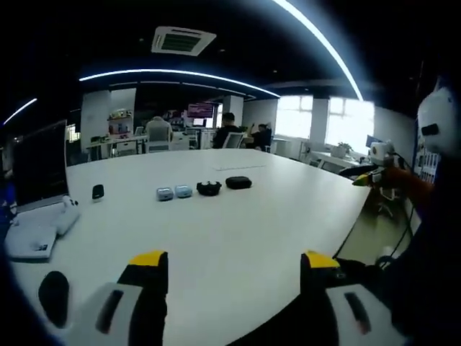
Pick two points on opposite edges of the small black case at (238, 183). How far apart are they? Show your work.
True size ~ 8.9 cm
Edges: (225, 183), (251, 183)
Apparent size = 251 - 225 = 26 px
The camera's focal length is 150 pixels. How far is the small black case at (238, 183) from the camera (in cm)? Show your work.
Distance = focal length * true size / apparent size = 150 * 8.9 / 26 = 51.3 cm
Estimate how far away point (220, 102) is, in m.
6.21
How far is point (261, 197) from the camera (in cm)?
45.5
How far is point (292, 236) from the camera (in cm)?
28.7
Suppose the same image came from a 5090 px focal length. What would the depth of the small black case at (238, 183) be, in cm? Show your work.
Distance = focal length * true size / apparent size = 5090 * 8.9 / 26 = 1742.3 cm
